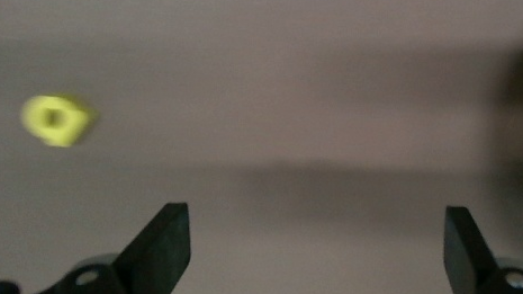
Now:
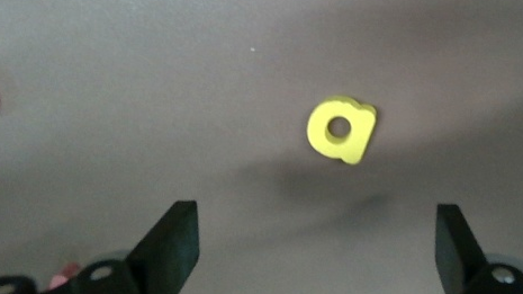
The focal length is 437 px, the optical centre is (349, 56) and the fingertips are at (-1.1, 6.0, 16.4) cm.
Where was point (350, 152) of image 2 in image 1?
[61, 137]
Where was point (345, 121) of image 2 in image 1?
[61, 114]
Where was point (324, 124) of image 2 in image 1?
[43, 111]
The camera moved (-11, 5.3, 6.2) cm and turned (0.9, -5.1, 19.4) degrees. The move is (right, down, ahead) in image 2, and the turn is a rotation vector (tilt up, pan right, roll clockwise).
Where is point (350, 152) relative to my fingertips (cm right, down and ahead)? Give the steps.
In image 1: (61, 137)
Lens distortion: small
With the camera's turn undone = (61, 137) rotated by (-0.9, 5.1, -19.4) degrees = (154, 221)
Shift in x = 154 - 350 = -196 px
Pixels from centre = 154 - 349 = -195 px
Depth = (focal length * move right - pixels from centre * move ahead) / shift = (437 * (-11) - (-195) * 6.2) / (-196) = (-4807 - (-1209)) / (-196) = -3598 / (-196) = 18.4 cm
Right of the camera = (x - centre x) * depth / focal length = (350 - 349) * 18.4 / 437 = 0.0 cm
Down from the camera = (y - centre y) * depth / focal length = (152 - 56) * 18.4 / 437 = 4.0 cm
From the fingertips = (right, down, depth) - fingertips = (0.0, 4.0, 18.4) - (-1.1, 6.0, 16.4) = (1.1, -2.0, 2.0) cm
Between the fingers? no
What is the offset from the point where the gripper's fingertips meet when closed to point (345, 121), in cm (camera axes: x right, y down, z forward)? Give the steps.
In image 1: (61, 114)
Lens distortion: small
With the camera's turn undone = (61, 114) rotated by (-0.9, 5.1, -19.4) degrees = (147, 200)
Shift in x = 147 - 345 = -198 px
Pixels from centre = 147 - 349 = -202 px
Depth = (focal length * move right - pixels from centre * move ahead) / shift = (437 * (-11) - (-202) * 6.2) / (-198) = (-4807 - (-1252.4)) / (-198) = -3554.6 / (-198) = 18.0 cm
Right of the camera = (x - centre x) * depth / focal length = (345 - 349) * 18.0 / 437 = -0.2 cm
Down from the camera = (y - centre y) * depth / focal length = (121 - 56) * 18.0 / 437 = 2.7 cm
From the fingertips = (right, down, depth) - fingertips = (-0.2, 2.7, 18.0) - (-1.1, 6.0, 16.4) = (0.9, -3.3, 1.6) cm
Between the fingers? no
